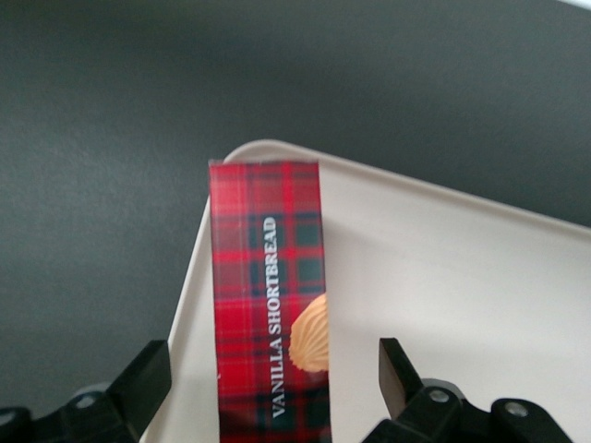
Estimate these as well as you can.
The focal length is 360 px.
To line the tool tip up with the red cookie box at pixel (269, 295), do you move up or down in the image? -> Go up to aim at the red cookie box at pixel (269, 295).
